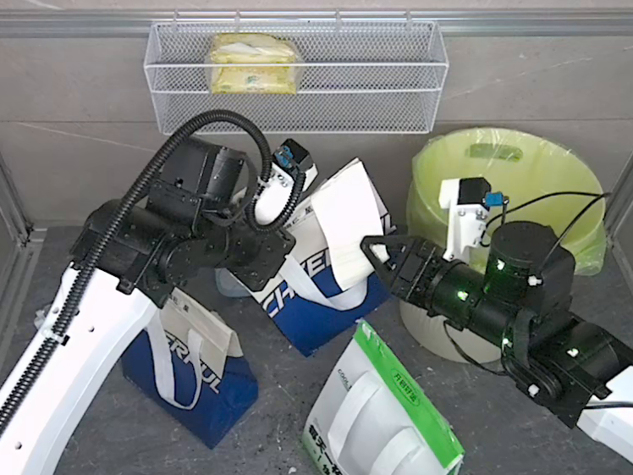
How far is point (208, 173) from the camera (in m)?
0.524
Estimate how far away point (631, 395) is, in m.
0.498
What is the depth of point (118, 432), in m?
0.954
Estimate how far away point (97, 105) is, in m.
1.056
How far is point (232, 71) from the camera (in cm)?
88.1
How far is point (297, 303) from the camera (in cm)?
76.8
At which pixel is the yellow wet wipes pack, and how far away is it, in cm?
(240, 63), 88.8 cm
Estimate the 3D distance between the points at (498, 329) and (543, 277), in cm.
8.6
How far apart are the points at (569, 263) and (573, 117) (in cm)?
67.6
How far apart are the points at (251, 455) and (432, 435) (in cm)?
34.2
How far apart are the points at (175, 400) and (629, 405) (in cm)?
56.7
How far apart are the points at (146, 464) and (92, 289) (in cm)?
53.6
